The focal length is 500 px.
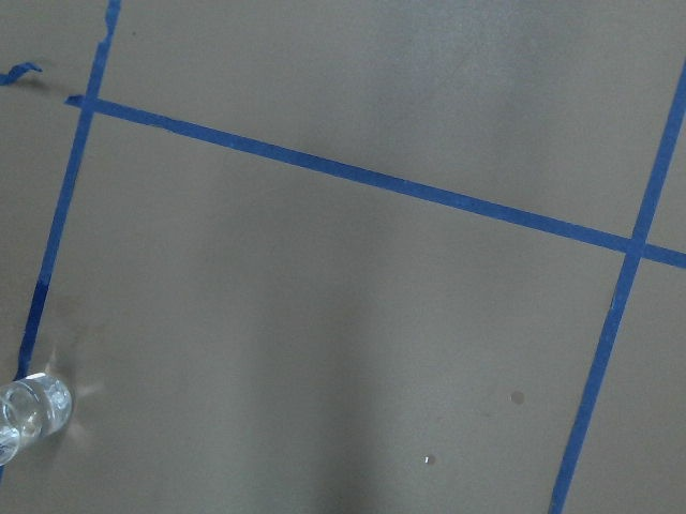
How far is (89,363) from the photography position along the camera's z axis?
37.1cm

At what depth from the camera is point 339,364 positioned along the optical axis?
35.6 centimetres

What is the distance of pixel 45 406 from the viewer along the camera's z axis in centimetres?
34.7

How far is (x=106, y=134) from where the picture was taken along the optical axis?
0.366m

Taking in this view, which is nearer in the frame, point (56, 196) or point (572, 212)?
point (572, 212)

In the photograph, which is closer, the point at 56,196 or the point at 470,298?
the point at 470,298

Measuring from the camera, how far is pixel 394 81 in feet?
1.140

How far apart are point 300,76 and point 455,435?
0.909 feet

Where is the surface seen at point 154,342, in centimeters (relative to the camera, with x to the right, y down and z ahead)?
(-14.0, 6.4, 36.7)

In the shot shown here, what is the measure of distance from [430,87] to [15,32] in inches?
12.28

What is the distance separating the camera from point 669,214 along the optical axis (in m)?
0.334

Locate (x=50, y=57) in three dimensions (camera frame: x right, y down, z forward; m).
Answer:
(-0.219, -0.148, 0.368)

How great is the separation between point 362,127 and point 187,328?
19.3 cm

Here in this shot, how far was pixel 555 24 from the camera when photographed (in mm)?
338

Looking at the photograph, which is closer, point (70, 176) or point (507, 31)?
point (507, 31)

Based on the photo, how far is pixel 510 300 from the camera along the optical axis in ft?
1.131

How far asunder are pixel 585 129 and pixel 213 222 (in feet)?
0.879

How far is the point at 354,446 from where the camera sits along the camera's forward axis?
0.356 m

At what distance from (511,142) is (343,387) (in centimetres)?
20.8

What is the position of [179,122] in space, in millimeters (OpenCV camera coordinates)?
(-120, -97, 361)

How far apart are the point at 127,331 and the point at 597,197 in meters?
0.349
